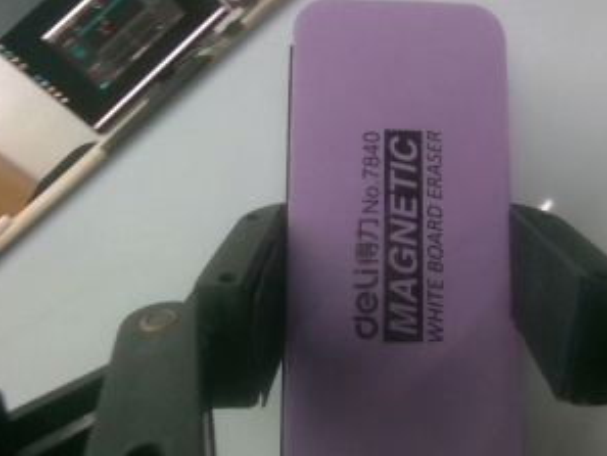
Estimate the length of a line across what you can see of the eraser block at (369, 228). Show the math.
Real size ≈ 4.4 cm
Endpoints: (289, 228), (507, 228)
Size in the image = 507 − 289 = 218 px
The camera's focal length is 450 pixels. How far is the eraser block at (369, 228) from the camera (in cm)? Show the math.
Depth = focal length × real size / size in the image = 450 × 4.4 / 218 = 9.1 cm
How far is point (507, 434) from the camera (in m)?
0.085
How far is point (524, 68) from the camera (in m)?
0.129
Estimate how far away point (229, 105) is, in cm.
13.3
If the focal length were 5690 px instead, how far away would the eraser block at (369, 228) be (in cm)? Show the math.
Depth = focal length × real size / size in the image = 5690 × 4.4 / 218 = 114.8 cm
